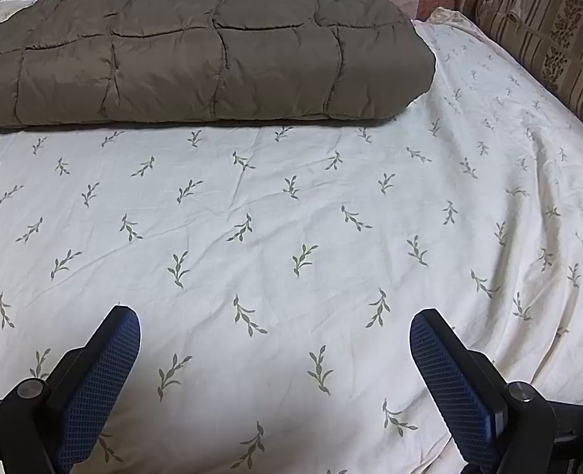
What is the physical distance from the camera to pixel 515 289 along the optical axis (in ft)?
0.763

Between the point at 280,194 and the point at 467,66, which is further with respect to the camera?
the point at 467,66

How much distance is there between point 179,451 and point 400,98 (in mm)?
333

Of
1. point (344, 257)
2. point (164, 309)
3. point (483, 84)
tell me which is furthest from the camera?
point (483, 84)

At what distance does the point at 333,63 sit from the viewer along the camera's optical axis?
0.299 meters

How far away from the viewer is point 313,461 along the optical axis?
173mm

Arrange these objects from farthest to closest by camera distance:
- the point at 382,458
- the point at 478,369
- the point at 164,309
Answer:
1. the point at 164,309
2. the point at 382,458
3. the point at 478,369

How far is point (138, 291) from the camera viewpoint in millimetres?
216

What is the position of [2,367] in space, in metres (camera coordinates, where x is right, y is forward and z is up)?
(-0.171, 0.169, -0.083)

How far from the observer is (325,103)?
0.323 meters

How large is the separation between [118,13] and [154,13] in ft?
0.129

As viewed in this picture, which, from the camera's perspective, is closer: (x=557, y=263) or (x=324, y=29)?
(x=557, y=263)

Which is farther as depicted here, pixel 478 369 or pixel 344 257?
pixel 344 257

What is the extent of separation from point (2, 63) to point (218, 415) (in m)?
0.362

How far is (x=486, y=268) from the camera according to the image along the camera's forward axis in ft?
0.813

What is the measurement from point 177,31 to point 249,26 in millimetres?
65

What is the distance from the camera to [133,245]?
0.781 ft

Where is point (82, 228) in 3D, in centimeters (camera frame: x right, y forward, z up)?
(-15.0, 24.2, 0.4)

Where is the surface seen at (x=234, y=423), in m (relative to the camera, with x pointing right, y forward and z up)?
(-0.028, 0.178, -0.097)

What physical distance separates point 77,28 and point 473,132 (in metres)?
0.417

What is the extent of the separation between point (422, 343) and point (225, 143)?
26.5 cm

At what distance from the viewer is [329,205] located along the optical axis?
28.4 cm

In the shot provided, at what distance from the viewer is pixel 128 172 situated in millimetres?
286
